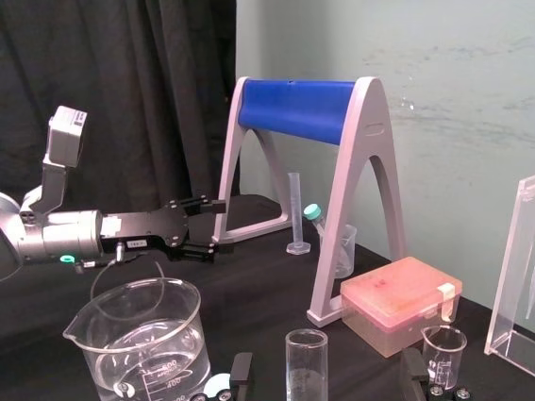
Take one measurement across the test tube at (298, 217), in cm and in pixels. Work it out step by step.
True size ~ 13.5 cm
Endpoints: (298, 173), (298, 254)
Apparent size = 254 - 173 = 81 px
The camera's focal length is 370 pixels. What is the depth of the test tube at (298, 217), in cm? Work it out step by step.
Distance = focal length * true size / apparent size = 370 * 13.5 / 81 = 61.7 cm
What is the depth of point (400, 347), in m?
0.400
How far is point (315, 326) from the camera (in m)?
0.446
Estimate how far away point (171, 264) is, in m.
0.604
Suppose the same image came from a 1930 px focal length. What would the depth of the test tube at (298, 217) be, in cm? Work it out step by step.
Distance = focal length * true size / apparent size = 1930 * 13.5 / 81 = 321.7 cm
